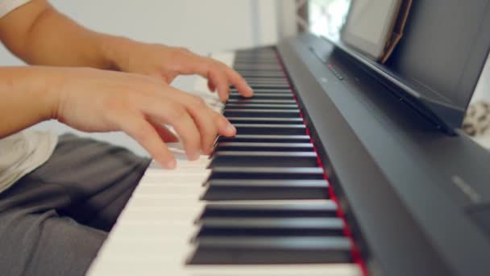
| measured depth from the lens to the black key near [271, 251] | 26.3 centimeters |
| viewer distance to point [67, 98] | 35.2 centimeters |
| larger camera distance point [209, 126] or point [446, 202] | Point [209, 126] |
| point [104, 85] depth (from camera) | 34.9 centimeters |
